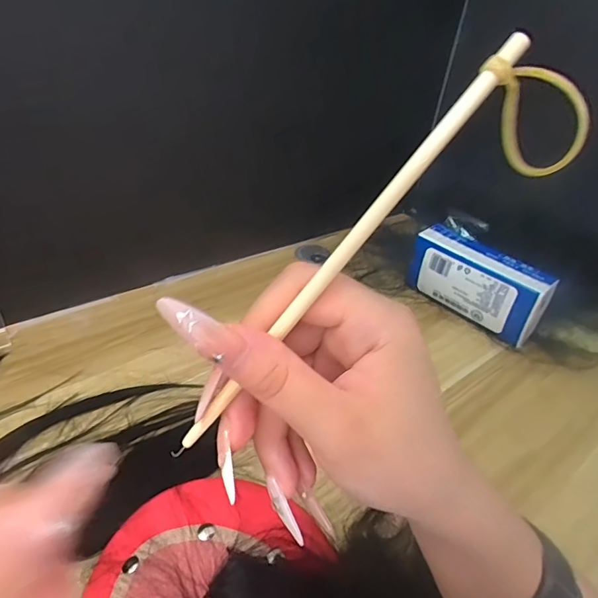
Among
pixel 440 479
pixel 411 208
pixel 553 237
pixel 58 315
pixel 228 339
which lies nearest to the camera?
pixel 228 339

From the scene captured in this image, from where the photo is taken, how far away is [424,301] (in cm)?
66.8

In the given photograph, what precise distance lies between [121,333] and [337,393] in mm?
427

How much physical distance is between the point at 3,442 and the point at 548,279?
0.629 m

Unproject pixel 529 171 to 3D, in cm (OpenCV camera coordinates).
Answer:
(8.5, -4.7, 17.2)

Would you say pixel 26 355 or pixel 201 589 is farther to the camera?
pixel 26 355

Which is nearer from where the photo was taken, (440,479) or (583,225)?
(440,479)

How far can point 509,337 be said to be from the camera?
0.602m

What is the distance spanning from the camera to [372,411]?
0.160 metres

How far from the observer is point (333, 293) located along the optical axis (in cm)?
16.4

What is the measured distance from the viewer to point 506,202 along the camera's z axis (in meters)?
0.735

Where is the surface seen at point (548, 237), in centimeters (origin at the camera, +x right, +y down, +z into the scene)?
(38.0, -9.4, 71.0)

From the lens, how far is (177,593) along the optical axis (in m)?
0.227

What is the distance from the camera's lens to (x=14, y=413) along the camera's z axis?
1.470ft

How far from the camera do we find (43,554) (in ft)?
0.365

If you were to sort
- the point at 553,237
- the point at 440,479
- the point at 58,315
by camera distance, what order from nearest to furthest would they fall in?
the point at 440,479 → the point at 58,315 → the point at 553,237

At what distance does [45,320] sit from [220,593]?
428mm

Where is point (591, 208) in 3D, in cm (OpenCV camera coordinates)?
(34.4, -10.7, 54.8)

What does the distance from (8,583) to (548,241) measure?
776 millimetres

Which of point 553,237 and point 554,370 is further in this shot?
point 553,237

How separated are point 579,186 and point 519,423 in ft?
0.922

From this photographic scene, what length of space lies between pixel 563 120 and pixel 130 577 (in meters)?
0.281

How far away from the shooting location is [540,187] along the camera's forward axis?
2.078 feet
